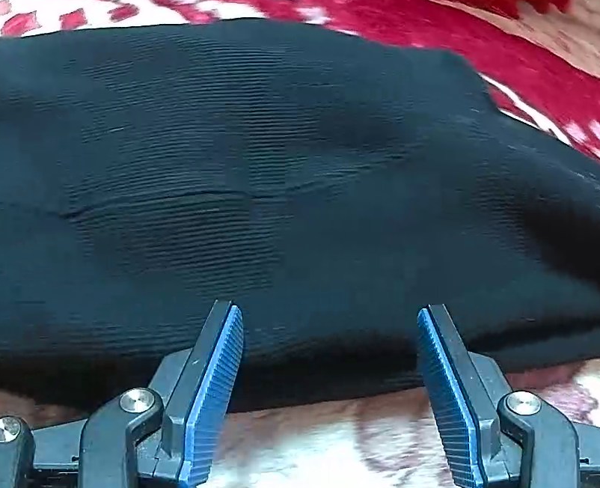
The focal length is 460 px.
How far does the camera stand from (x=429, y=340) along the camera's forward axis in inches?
4.08

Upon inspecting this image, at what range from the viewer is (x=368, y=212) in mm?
172

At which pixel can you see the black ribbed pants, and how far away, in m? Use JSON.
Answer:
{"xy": [213, 195], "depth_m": 0.154}

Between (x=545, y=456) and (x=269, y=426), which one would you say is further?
(x=269, y=426)

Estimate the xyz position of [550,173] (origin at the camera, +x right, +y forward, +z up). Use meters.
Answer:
(0.119, 0.193, 0.032)

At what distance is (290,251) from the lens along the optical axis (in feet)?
0.52

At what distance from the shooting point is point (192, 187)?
0.15m

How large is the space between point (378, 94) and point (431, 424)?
138mm

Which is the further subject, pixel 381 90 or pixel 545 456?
pixel 381 90

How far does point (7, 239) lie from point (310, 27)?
0.15 m

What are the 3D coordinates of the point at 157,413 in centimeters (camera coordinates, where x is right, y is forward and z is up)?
(-2.7, 7.9, -3.2)

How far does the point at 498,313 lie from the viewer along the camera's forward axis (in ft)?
0.57

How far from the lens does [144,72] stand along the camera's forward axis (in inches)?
6.33

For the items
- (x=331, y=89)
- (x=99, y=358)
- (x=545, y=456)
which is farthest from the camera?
(x=331, y=89)

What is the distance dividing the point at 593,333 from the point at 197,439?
201mm

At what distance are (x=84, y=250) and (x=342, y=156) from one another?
3.96 inches

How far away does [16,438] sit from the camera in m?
0.07

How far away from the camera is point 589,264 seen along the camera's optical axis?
194 mm
